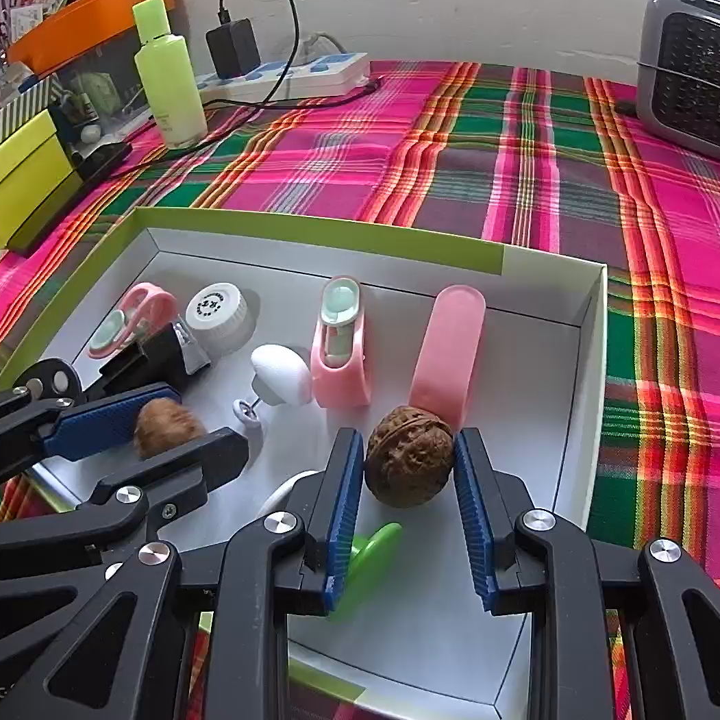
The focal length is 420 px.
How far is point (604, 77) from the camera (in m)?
0.41
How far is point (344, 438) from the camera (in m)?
0.11
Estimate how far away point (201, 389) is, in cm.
16.1
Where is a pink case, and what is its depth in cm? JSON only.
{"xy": [449, 349], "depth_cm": 13.3}
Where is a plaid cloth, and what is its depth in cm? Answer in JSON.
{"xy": [716, 301], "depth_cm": 16.5}
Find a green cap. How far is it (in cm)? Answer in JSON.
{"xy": [373, 551], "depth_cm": 9.3}
